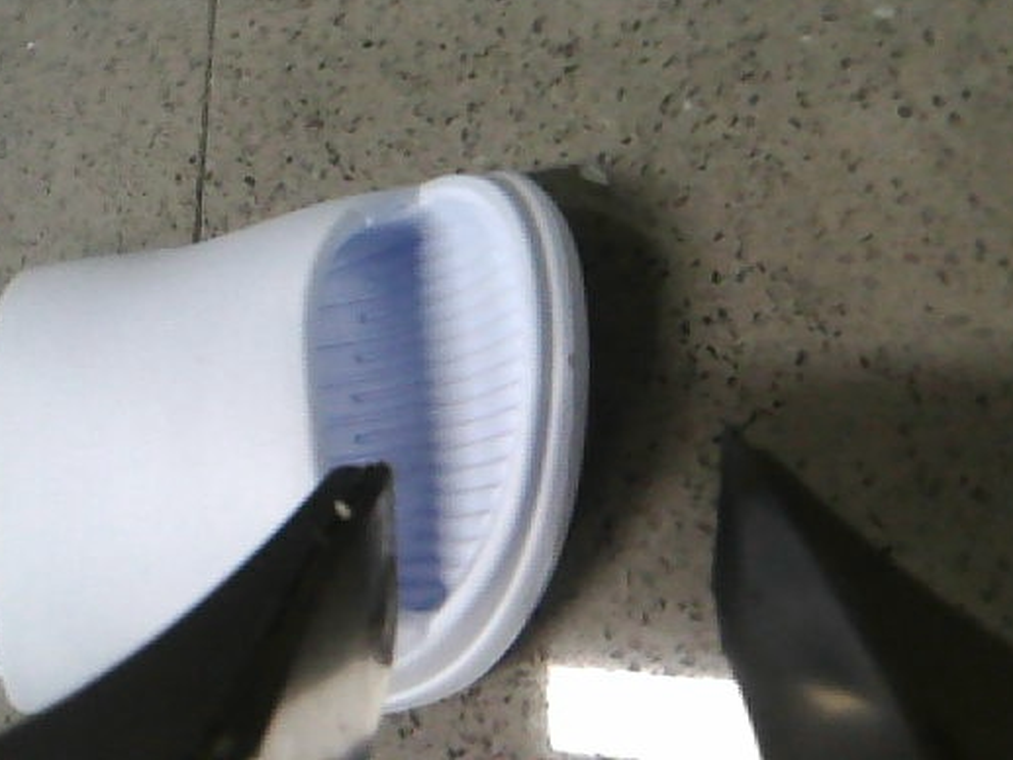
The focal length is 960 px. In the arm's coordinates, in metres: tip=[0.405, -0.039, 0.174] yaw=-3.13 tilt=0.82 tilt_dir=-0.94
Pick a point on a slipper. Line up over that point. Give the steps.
Slipper: pixel (159, 398)
Where the gripper would land: (752, 532)
Offset right in the image ≈ -0.094 m
Offset up in the image ≈ 0.027 m
Image right, in the arm's axes = (cos(yaw), sin(yaw)) = (cos(-3.13), sin(-3.13)) = (-1.000, -0.012)
Image up, in the arm's axes = (-sin(yaw), cos(yaw)) = (0.012, -1.000)
Move = offset right * image right + offset up * image up = -0.094 * (-1.000, -0.012) + 0.027 * (0.012, -1.000) = (0.094, -0.026) m
New position = tip + move = (0.405, -0.039) + (0.094, -0.026) = (0.499, -0.065) m
Distance to move = sqrt(0.094^2 + (-0.026)^2) = 0.098 m
Lined up before the move (within 0.02 m)? 0.098 >= 0.02, so no
